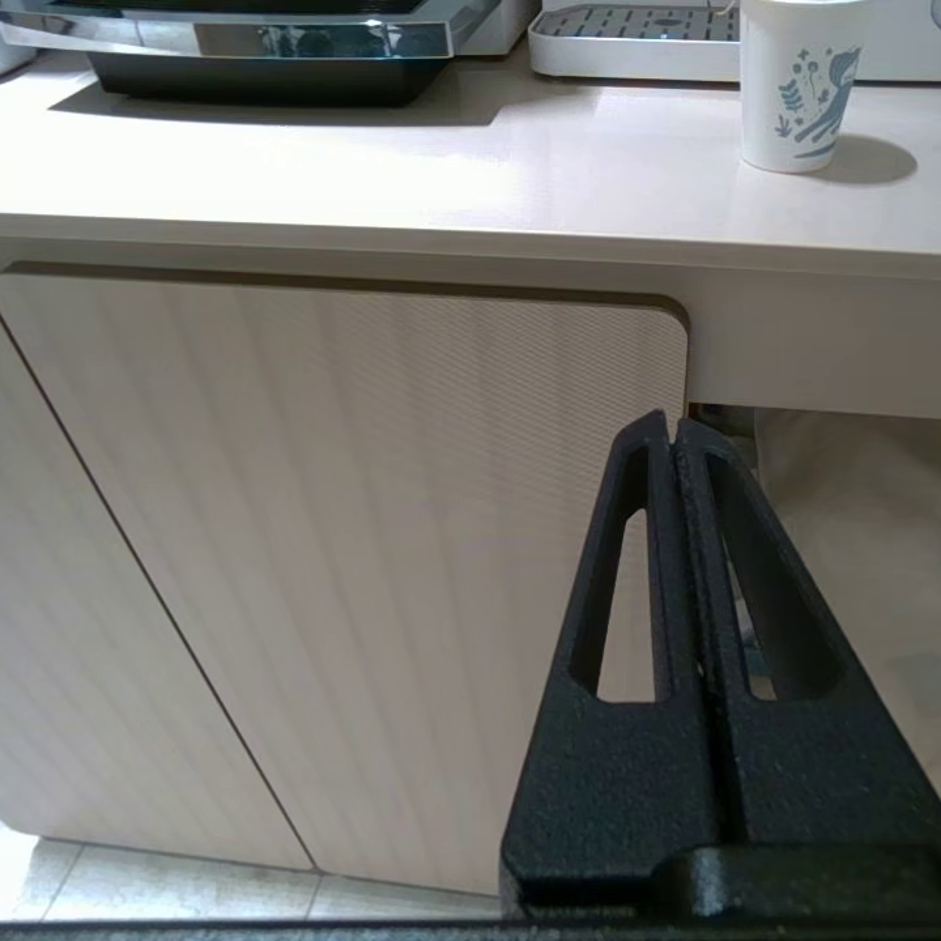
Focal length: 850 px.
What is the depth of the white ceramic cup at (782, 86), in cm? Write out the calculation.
Real span: about 5.8 cm
Endpoints: (741, 86), (852, 86)
Span in the image = 852 - 741 = 111 px
Distance = focal length * real span / span in the image = 850 * 5.8 / 111 = 44.4 cm
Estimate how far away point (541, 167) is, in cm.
49.1
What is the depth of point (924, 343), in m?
0.450
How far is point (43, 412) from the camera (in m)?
0.558
